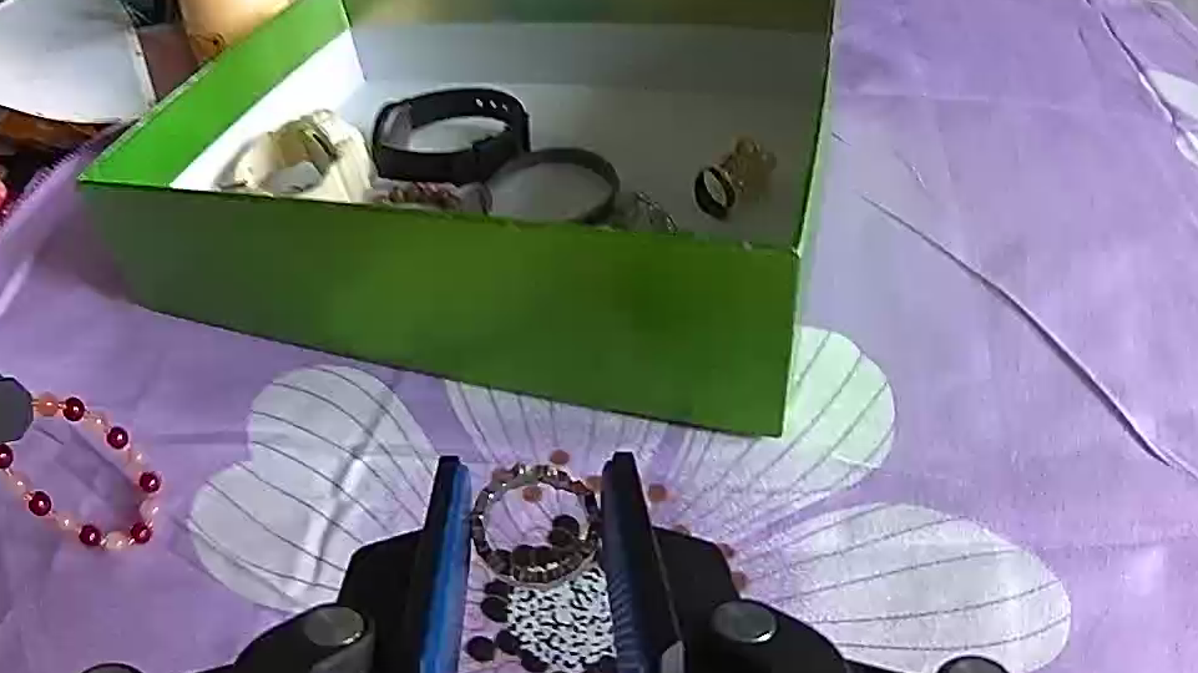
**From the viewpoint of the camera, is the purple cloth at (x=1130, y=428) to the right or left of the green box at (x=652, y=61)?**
right

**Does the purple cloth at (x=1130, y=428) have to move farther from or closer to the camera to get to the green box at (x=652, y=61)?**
farther

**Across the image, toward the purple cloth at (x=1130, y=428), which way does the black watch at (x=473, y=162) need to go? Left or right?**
right

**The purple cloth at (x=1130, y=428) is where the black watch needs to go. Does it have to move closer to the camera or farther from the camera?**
closer

